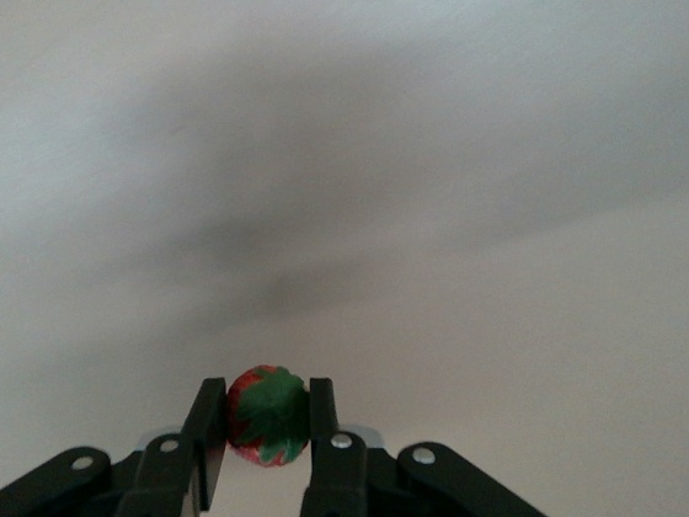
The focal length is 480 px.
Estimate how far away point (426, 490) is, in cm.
9.9
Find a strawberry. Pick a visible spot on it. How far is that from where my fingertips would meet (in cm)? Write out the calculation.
Where the fingertips would meet: pixel (267, 401), depth ≈ 16.4 cm
Strawberry: pixel (266, 398), depth ≈ 14.6 cm
Ahead = object depth - fingertip depth = 14.6 - 16.4 = -1.8 cm
Right of the fingertips ≈ 0.1 cm
Down from the fingertips ≈ -0.8 cm
Total distance = √(ahead² + right² + down²) = √((-1.8)² + 0.1² + (-0.8)²) = 2.0 cm
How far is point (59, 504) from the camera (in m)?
0.097
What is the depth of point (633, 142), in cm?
22.8
